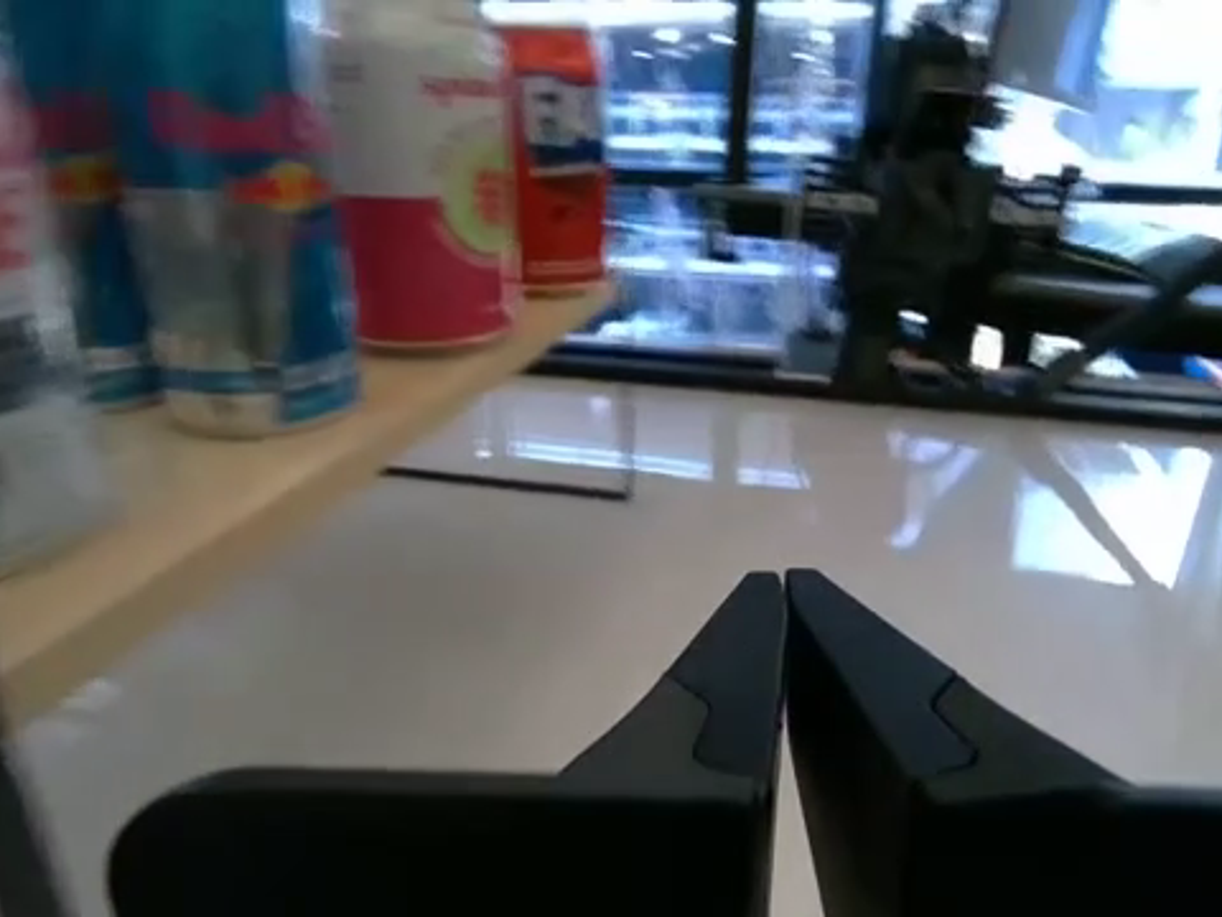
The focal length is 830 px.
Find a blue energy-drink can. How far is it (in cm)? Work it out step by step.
Position in the image: (217, 62)
Opposite edges: (131, 224), (333, 200)
Size in pixels = √((333 − 131)² + (224 − 200)²) = 203 px
Actual size ≈ 5.0 cm
Distance = focal length × actual size / size in pixels = 830 × 5.0 / 203 = 20.4 cm
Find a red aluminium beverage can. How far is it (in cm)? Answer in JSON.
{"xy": [556, 118], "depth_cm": 37.5}
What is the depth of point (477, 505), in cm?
52.6
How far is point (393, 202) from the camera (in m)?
0.273
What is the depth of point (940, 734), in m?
0.063
